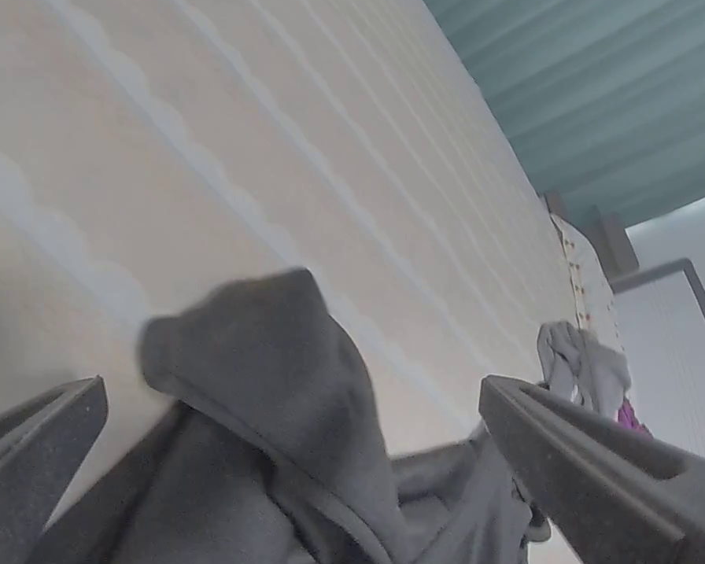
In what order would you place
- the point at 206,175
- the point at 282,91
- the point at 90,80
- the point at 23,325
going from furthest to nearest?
the point at 282,91, the point at 206,175, the point at 90,80, the point at 23,325

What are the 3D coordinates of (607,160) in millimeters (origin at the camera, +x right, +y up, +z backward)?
(1081, 454, -1531)

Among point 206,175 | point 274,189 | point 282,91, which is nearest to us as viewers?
point 206,175

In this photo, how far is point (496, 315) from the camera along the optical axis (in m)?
0.482

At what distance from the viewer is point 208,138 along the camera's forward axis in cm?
18.1

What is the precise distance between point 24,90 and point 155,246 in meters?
0.079

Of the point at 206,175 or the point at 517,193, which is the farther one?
the point at 517,193

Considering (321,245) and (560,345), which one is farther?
(560,345)

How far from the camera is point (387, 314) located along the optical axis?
0.278 m

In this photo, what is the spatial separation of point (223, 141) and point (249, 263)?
6.5 centimetres

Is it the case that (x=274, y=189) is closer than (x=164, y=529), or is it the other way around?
(x=164, y=529)

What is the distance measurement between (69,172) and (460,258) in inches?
15.02

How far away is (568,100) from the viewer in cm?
137.0

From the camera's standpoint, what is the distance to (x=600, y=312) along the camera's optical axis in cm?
114.7

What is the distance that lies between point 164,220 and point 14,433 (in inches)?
4.28

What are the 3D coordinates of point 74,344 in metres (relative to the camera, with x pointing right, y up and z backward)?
(-0.087, -0.024, -0.114)

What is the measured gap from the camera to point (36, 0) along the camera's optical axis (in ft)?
0.364

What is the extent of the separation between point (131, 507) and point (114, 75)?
16.8 cm

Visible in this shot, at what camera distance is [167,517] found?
0.118 metres

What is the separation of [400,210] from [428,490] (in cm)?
21.1

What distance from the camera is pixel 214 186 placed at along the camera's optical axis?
0.585 ft

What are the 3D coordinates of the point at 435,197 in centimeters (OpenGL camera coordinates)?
(8.9, 8.7, -42.5)

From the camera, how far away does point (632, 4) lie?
104.7 centimetres
